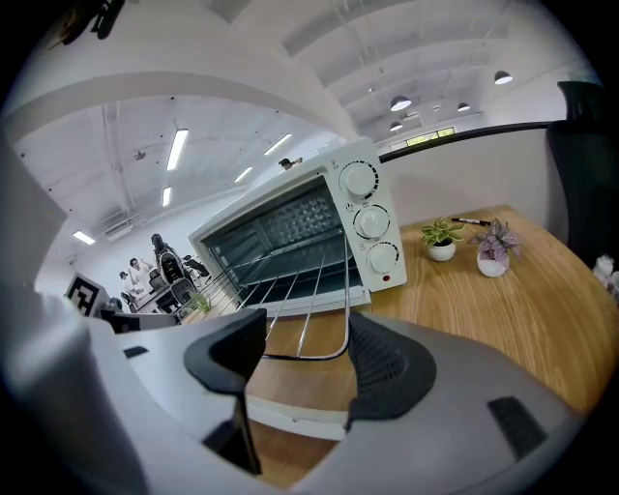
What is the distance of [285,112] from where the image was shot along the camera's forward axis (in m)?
1.550

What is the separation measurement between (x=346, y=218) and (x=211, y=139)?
4442 mm

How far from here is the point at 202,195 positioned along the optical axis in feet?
14.988

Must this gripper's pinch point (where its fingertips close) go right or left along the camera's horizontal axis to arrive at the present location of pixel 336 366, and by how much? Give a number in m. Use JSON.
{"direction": "right", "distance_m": 0.046}

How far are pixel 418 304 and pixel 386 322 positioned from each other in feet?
0.679

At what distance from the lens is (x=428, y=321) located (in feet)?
0.543

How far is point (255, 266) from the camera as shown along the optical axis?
44.9cm

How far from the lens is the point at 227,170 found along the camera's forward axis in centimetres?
463.6

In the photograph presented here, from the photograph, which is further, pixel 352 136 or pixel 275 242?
pixel 352 136

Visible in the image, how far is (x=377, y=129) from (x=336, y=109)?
2190 millimetres

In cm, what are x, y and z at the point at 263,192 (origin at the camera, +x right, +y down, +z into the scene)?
(-7.1, -7.5, 21.5)

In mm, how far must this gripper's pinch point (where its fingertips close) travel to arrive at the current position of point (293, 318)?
226

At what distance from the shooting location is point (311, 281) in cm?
33.9

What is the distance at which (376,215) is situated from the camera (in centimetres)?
18.9

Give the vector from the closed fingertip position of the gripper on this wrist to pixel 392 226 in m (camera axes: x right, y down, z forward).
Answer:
(0.130, -0.075, 0.091)

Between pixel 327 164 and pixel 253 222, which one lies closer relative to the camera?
pixel 327 164

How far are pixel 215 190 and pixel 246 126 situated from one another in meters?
2.904

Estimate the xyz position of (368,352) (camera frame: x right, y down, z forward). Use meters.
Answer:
(0.032, 0.060, 0.064)

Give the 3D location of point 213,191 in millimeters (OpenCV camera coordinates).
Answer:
(-3711, -1918, 4898)

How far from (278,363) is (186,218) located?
5967 mm

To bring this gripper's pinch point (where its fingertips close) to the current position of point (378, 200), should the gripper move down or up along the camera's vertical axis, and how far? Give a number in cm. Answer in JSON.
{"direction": "up", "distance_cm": 11.0}

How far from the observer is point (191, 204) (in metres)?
4.356

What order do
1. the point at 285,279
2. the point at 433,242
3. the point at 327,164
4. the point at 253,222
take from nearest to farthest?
the point at 327,164
the point at 433,242
the point at 285,279
the point at 253,222

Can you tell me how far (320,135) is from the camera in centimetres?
407.8

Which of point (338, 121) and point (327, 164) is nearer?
point (327, 164)

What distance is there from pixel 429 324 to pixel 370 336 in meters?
0.193

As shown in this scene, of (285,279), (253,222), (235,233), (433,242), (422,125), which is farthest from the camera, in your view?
(422,125)
